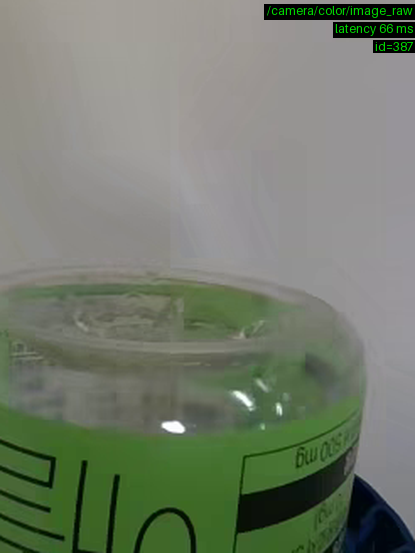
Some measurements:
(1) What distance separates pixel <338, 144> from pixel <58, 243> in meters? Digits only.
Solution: 0.093
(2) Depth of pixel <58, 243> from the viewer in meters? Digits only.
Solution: 0.214
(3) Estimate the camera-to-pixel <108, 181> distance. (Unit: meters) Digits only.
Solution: 0.212
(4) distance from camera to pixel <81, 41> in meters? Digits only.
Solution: 0.212
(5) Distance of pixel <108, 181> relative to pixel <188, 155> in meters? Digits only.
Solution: 0.027
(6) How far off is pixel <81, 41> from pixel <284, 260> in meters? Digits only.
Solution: 0.097
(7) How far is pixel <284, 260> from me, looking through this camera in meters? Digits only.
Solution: 0.204
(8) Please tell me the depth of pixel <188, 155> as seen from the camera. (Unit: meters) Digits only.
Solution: 0.209
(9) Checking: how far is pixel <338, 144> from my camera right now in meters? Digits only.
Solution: 0.204
